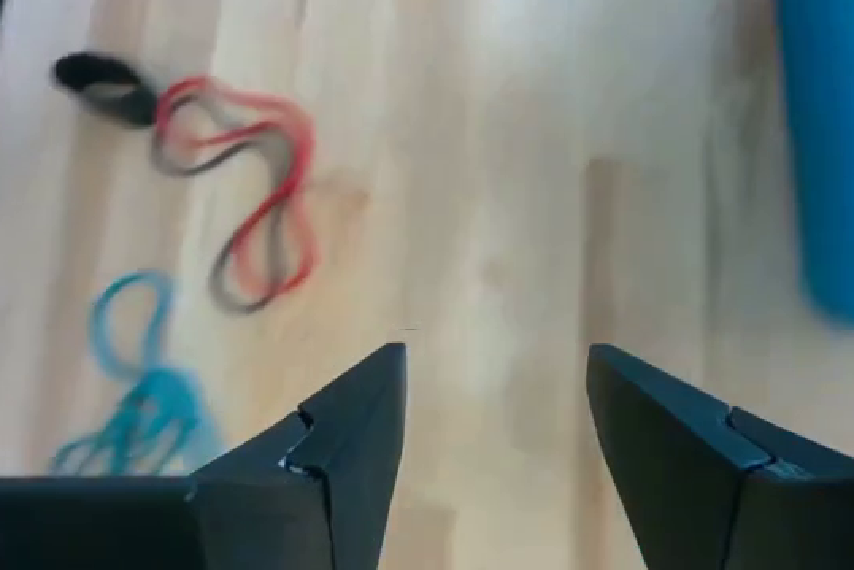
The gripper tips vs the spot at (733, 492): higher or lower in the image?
higher
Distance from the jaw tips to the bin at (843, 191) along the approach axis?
approx. 53 mm
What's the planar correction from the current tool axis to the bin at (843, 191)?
right: 102 mm / up: 29 mm
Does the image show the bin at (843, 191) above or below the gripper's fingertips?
above
